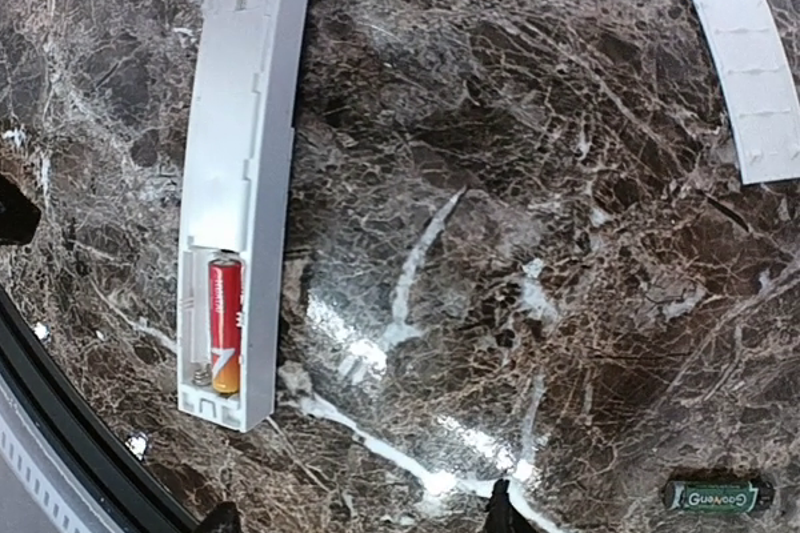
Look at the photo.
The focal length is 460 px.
What horizontal direction, left or right, takes the red battery at x=227, y=272 to the green battery at x=715, y=497 in this picture?
Answer:
right
If someone slid the red battery at x=227, y=272 over to the green battery at x=715, y=497, would it travel up or down in the frame?
Answer:
down
